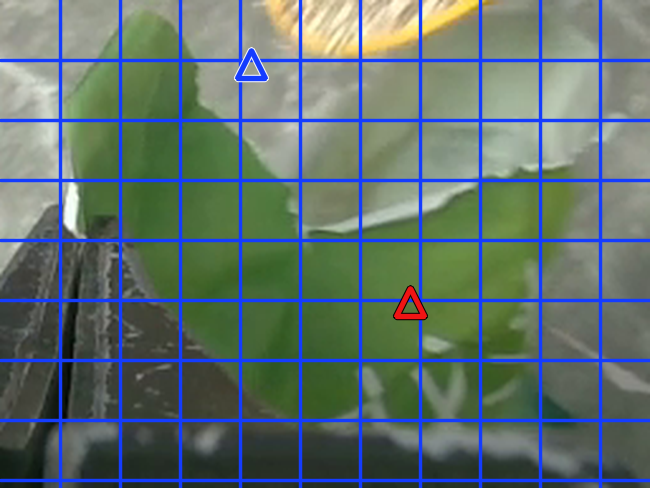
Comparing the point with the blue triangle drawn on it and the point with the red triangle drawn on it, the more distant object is the point with the blue triangle drawn on it.
